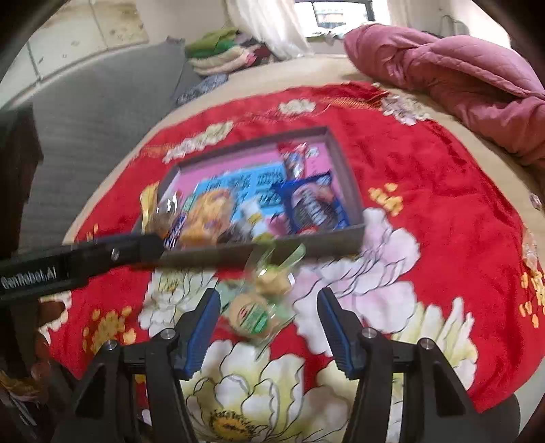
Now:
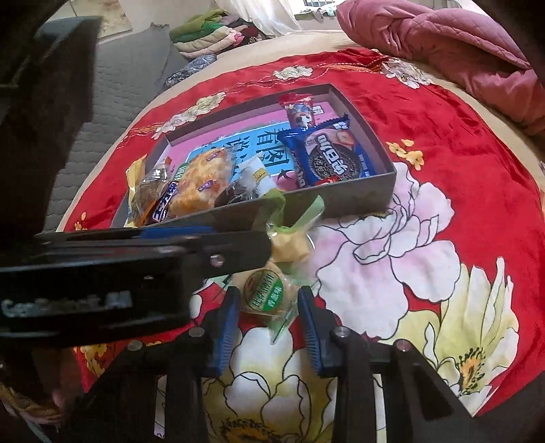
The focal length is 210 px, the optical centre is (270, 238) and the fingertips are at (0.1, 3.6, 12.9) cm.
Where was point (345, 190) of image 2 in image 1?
[322, 238]
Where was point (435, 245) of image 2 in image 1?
[395, 286]
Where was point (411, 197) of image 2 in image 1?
[382, 243]
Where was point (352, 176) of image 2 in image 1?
[328, 226]
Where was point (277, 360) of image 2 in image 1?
[256, 367]
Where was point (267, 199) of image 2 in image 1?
[259, 243]
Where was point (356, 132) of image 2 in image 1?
[337, 185]
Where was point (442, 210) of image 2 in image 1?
[410, 254]
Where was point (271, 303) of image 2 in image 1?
[258, 327]
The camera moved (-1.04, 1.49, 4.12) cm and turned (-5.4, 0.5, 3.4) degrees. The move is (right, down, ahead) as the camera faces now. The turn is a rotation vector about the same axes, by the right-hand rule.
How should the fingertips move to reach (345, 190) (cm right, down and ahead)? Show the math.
Same point in image 1: (322, 238)
Lens distortion: too large to triangulate
Depth ≈ 13.9 cm
Right of the camera ≈ 5.4 cm
Down from the camera ≈ -3.4 cm
From the fingertips = (right, down, depth) − fingertips = (5.4, -3.4, 13.9) − (0.1, 3.6, 12.9) = (5.3, -7.0, 1.0) cm
Would closing now pinch that exact spot? no
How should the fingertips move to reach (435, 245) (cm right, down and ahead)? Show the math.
Same point in image 1: (395, 286)
Lens distortion: too large to triangulate
Depth ≈ 11.7 cm
Right of the camera ≈ 12.1 cm
Down from the camera ≈ 0.5 cm
From the fingertips = (right, down, depth) − fingertips = (12.1, 0.5, 11.7) − (0.1, 3.6, 12.9) = (12.0, -3.1, -1.2) cm
Would closing now pinch that exact spot? no
